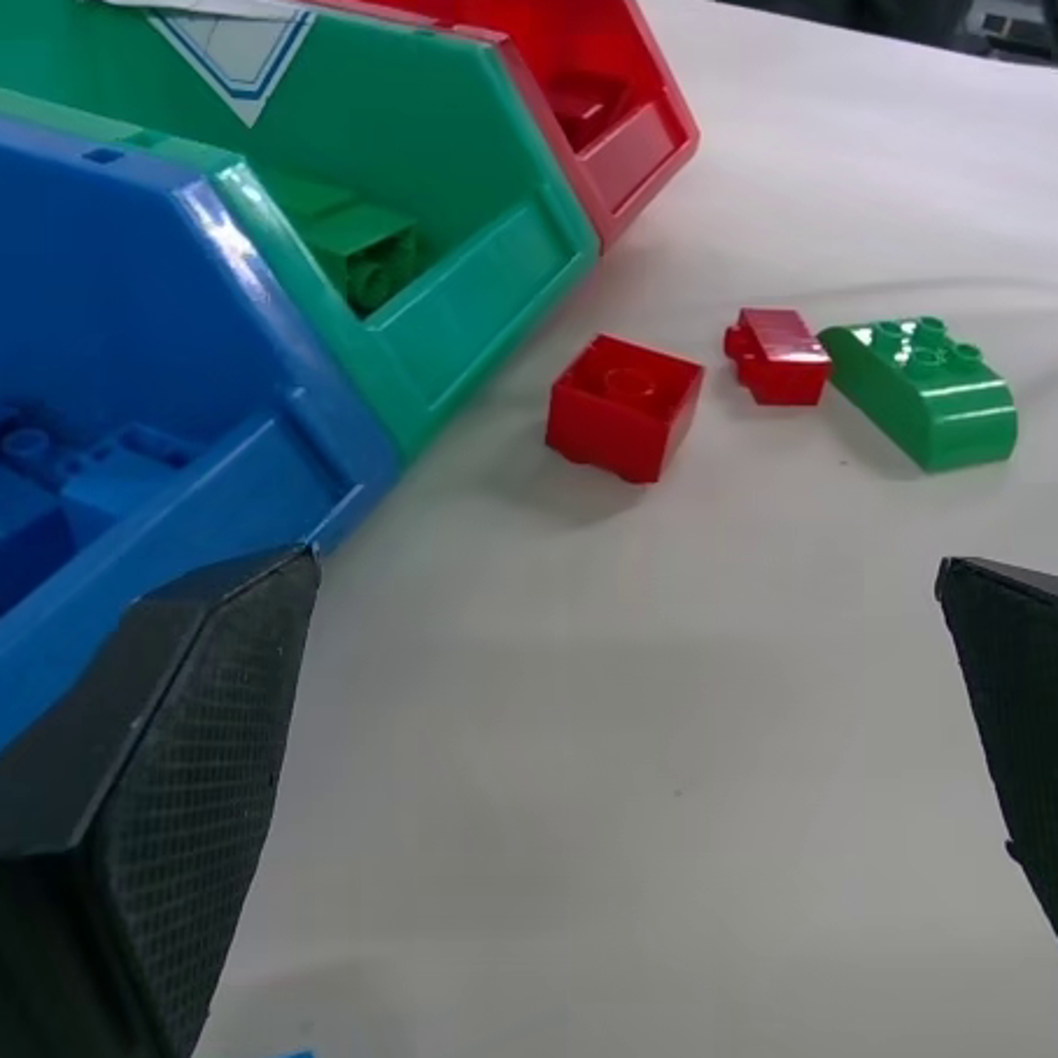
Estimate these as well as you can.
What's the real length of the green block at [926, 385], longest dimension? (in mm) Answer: about 57 millimeters
